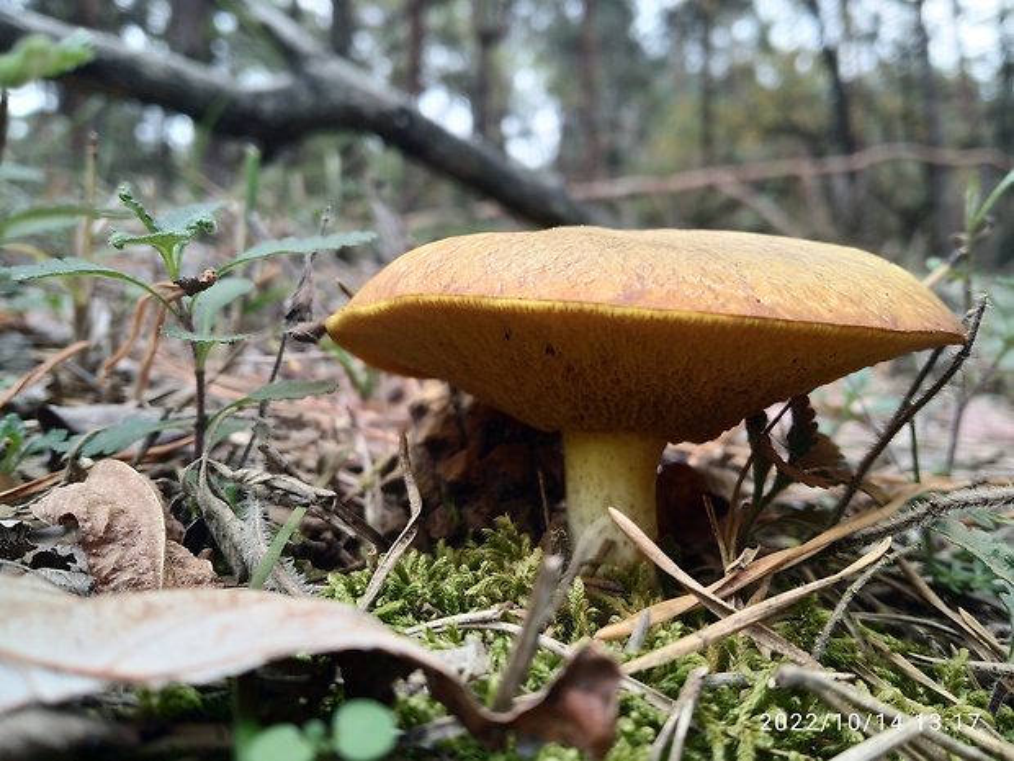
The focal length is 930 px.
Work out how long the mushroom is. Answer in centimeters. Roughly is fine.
roughly 9cm
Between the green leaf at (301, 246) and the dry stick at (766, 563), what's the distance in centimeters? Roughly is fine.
roughly 9cm
